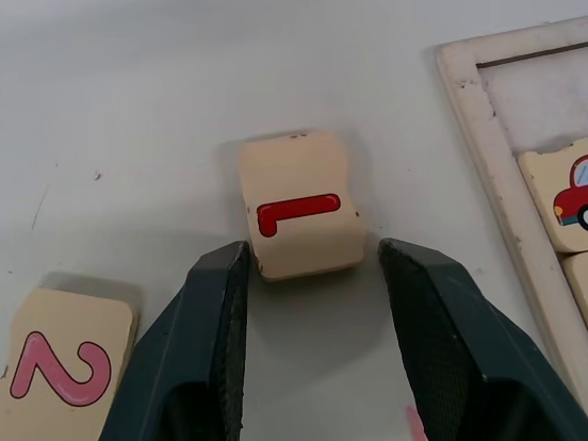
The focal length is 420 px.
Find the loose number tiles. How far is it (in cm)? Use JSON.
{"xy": [300, 206], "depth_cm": 10.3}
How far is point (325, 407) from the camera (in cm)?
9.4
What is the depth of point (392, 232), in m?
0.106
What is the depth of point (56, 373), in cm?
9.4
